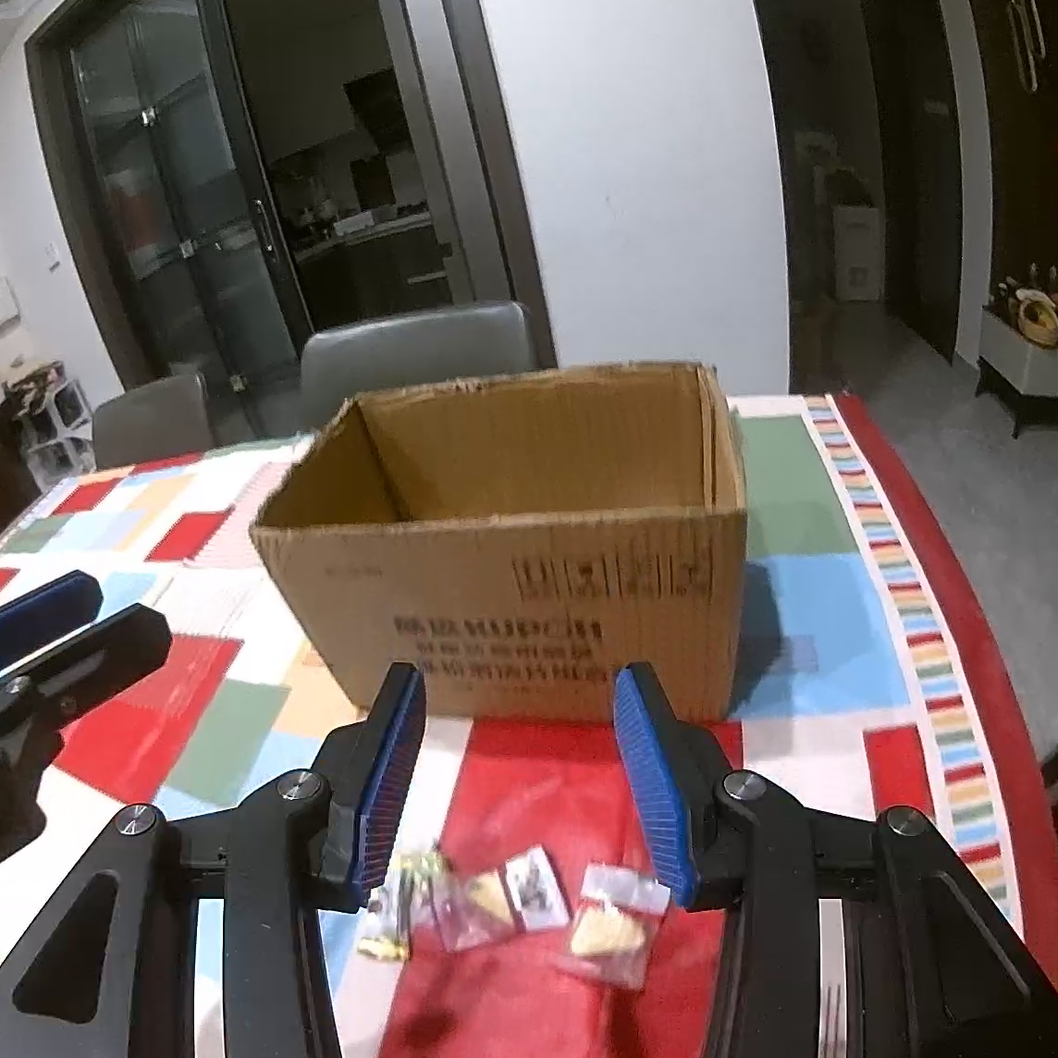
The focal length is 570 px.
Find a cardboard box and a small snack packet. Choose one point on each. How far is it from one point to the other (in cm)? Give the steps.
Cardboard box: pixel (523, 535), depth ≈ 22.4 cm
Small snack packet: pixel (621, 906), depth ≈ 21.6 cm
Difference in the image plane ≈ 17.7 cm
Depth difference = 22.4 - 21.6 = 0.8 cm
Distance = √(difference in the image plane² + depth difference²) = √(17.7² + 0.8²) = 17.7 cm
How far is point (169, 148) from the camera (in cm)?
123.3
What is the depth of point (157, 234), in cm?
143.3
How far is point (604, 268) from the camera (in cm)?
124.0
